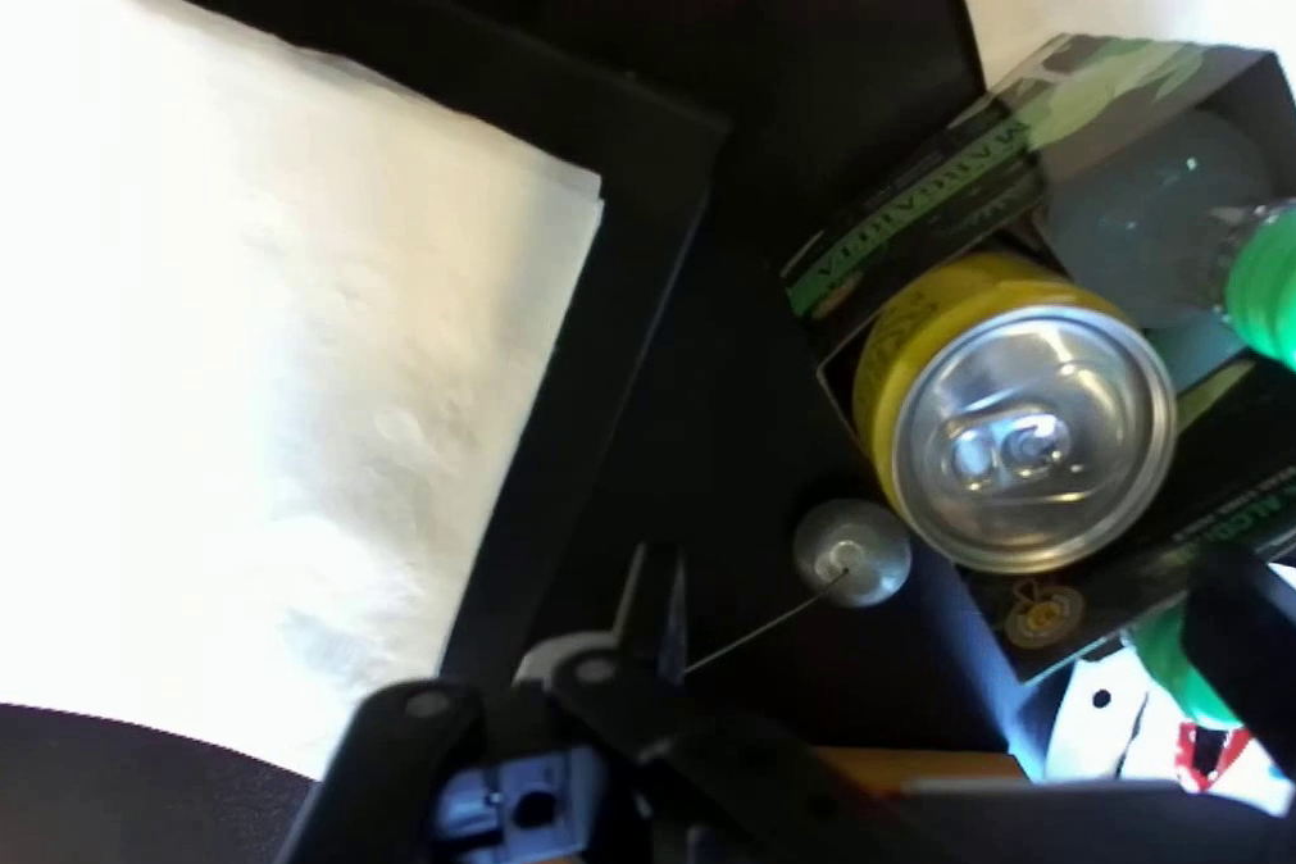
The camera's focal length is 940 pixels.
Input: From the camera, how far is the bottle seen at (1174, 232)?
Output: 8 inches
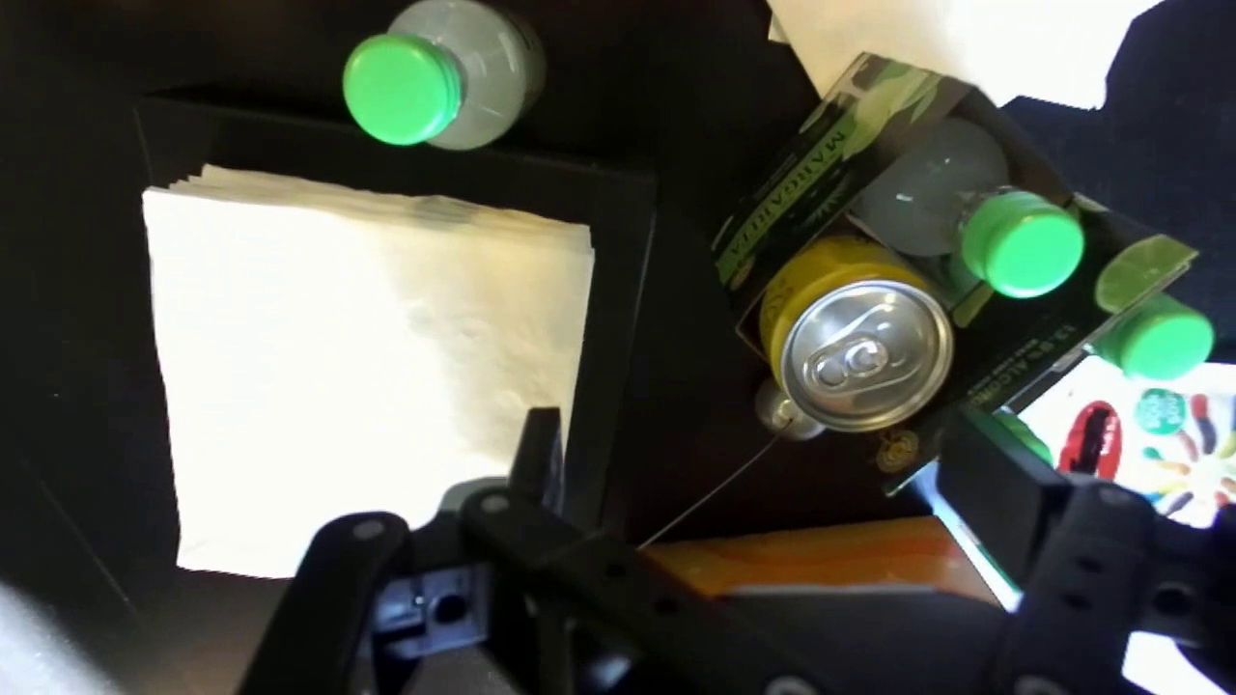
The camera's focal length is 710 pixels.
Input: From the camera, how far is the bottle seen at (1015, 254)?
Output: 8 inches
